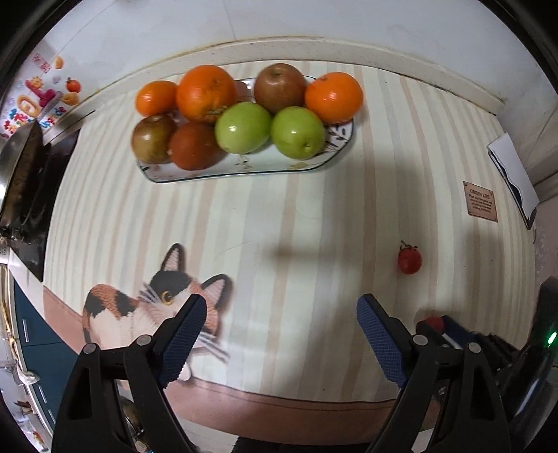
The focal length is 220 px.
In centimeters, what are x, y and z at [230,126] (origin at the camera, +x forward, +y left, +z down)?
(18.5, 4.8, -10.7)

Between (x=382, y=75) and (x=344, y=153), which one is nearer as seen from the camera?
(x=344, y=153)

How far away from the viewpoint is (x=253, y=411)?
0.177 meters

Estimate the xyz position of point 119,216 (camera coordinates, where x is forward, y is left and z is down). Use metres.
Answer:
(0.245, 0.234, -0.029)

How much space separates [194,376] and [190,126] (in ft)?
0.900

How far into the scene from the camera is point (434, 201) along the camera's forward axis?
20.5cm

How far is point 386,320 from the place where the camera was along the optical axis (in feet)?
0.280

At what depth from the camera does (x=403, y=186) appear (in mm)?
212

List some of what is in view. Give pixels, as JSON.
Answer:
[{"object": "glass plate", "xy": [244, 167]}, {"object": "wok", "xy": [17, 167]}]

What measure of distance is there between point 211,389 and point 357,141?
33.7cm

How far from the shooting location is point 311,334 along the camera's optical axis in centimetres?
19.3

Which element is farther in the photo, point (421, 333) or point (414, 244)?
point (414, 244)

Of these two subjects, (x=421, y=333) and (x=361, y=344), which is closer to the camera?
(x=421, y=333)

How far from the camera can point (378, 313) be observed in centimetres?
9.1

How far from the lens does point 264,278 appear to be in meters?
0.209

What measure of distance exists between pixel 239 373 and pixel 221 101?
11.55 inches

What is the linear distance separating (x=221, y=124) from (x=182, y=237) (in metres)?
0.131

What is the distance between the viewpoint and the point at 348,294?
7.76 inches
